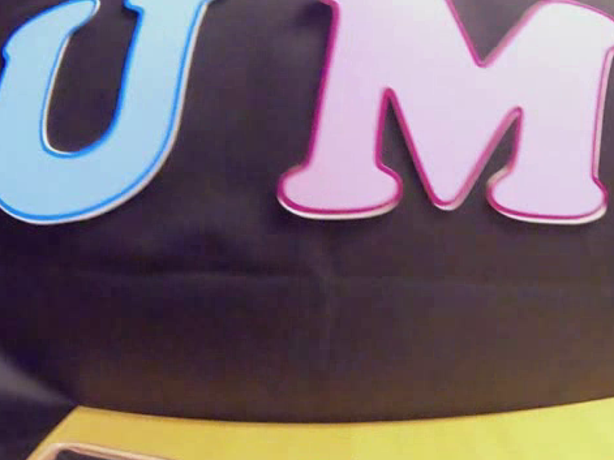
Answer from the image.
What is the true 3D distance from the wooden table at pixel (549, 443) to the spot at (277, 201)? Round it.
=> Roughly 19 inches.
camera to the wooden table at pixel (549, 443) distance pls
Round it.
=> Roughly 16 inches.
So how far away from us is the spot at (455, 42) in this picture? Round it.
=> Roughly 14 inches.
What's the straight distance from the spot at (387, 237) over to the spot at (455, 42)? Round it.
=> Roughly 9 inches.
